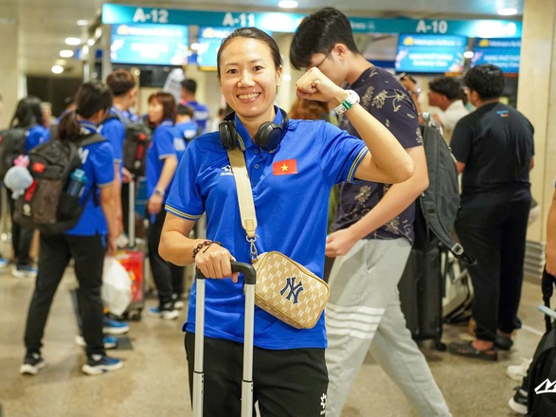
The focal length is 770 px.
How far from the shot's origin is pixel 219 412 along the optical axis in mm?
2074

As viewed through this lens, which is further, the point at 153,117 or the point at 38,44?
the point at 38,44

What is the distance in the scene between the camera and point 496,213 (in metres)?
5.07

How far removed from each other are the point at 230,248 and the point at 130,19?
8.68 m

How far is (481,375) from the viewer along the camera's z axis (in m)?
4.76

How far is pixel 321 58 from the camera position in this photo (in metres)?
2.91

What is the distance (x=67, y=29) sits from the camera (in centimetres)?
1403

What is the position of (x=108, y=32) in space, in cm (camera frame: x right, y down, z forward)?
(-251, -260, 1141)

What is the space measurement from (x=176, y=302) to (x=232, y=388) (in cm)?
435

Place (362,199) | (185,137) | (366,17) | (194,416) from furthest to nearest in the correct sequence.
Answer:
1. (366,17)
2. (185,137)
3. (362,199)
4. (194,416)

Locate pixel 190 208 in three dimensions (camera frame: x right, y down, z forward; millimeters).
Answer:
(-239, -1, 2122)

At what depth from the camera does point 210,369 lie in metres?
2.07

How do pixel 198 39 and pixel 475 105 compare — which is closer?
pixel 475 105

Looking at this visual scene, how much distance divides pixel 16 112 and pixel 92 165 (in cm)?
430

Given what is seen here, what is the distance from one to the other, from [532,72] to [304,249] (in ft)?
17.3

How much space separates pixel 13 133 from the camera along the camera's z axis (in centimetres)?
811

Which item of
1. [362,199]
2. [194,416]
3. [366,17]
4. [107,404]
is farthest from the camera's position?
[366,17]

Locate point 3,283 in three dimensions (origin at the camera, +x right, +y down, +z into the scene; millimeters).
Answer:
(-2694, 739, 7555)

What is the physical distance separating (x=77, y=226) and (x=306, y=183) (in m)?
2.73

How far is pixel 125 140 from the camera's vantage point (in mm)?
6762

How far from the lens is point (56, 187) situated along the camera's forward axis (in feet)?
14.5

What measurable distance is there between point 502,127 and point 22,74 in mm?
20383

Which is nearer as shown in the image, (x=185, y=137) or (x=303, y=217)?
(x=303, y=217)
